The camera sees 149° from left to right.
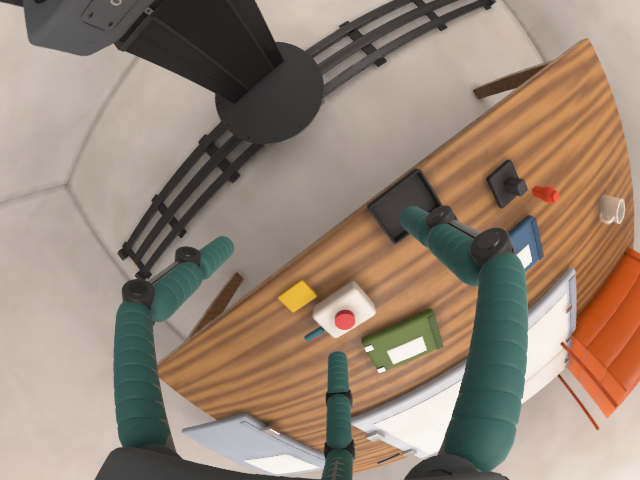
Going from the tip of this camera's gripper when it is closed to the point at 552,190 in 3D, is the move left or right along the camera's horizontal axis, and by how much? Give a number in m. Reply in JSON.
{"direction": "right", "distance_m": 0.379}

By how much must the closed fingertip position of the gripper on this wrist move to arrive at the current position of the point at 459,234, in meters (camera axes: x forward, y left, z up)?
(-0.079, -0.052, 0.031)

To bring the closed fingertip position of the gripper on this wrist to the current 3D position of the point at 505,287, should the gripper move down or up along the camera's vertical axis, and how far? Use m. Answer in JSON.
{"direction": "up", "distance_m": 0.016}

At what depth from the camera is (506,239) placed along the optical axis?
0.06 metres

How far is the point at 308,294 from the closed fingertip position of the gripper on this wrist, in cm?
33.9

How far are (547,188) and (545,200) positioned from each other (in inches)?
0.82

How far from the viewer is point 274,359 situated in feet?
1.88

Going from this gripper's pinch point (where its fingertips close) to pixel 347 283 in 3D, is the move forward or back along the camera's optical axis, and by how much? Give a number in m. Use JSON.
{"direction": "forward", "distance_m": 0.330}

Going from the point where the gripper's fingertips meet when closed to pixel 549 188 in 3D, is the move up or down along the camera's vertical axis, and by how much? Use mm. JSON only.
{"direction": "up", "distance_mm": 114}

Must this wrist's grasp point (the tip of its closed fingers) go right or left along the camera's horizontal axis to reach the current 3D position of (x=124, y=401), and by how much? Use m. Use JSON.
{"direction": "left", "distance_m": 0.054}

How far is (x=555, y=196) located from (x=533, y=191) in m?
0.05

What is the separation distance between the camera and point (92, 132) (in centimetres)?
104.3

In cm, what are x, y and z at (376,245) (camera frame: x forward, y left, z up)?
(46.7, -10.9, -1.1)

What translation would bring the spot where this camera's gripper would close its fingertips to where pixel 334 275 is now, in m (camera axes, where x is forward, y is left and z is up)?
(0.325, -0.027, -0.043)

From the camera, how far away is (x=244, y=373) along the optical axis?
599 mm

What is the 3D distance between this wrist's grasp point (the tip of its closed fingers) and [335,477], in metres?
0.12

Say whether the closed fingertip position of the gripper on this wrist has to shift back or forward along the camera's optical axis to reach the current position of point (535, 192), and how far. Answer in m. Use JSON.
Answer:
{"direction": "forward", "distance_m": 0.144}

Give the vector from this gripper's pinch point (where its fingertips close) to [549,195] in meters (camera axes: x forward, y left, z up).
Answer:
(0.108, -0.374, 0.102)

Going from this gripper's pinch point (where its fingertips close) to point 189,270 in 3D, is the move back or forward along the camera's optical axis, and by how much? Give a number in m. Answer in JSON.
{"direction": "back", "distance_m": 0.057}
